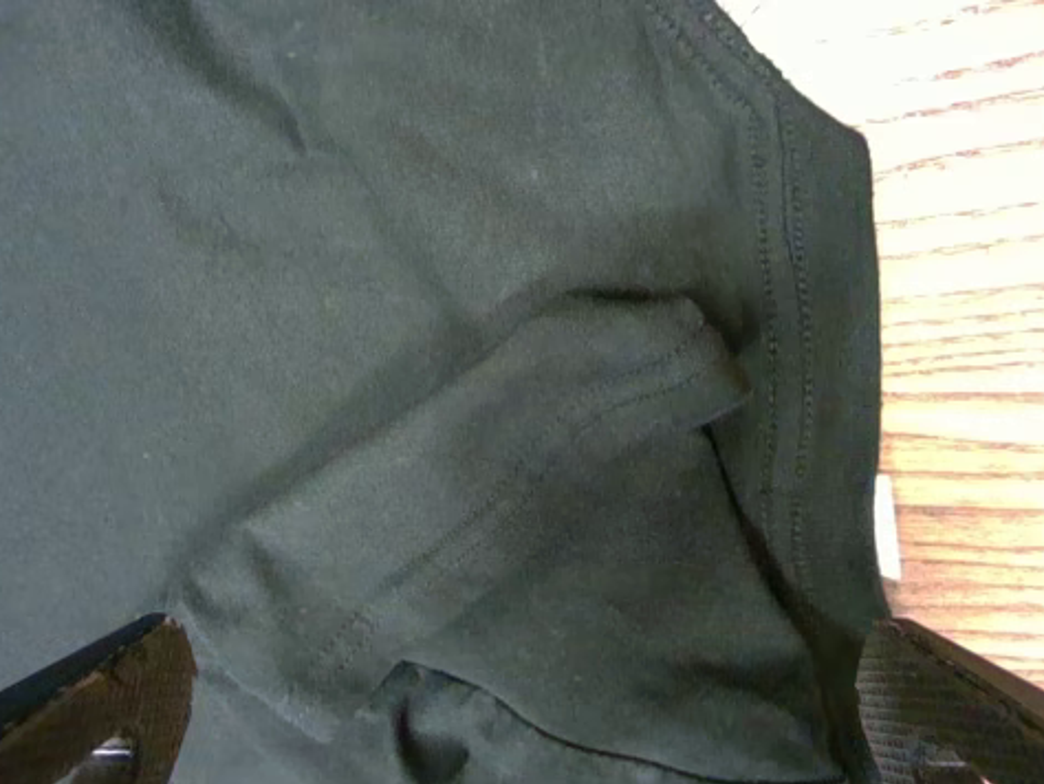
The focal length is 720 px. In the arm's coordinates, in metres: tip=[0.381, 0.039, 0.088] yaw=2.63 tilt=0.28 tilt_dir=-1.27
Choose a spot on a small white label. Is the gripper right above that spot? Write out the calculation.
Small white label: pixel (890, 529)
Where the gripper would land: (601, 447)
Offset right in the picture ≈ 0.072 m
Offset up in the picture ≈ -0.017 m
Picture right, in the arm's axes = (cos(yaw), sin(yaw)) = (cos(2.63), sin(2.63)) = (-0.872, 0.490)
Picture up, in the arm's axes = (-sin(yaw), cos(yaw)) = (-0.490, -0.872)
Move = offset right × picture right + offset up × picture up = 0.072 × (-0.872, 0.490) + (-0.017) × (-0.490, -0.872) = (-0.054, 0.050) m
Target = tip + move = (0.381, 0.039) + (-0.054, 0.050) = (0.327, 0.089) m
Distance to move = √((-0.054)² + 0.050²) = 0.074 m
Lined up (within 0.02 m)? 0.074 ≥ 0.02, so no
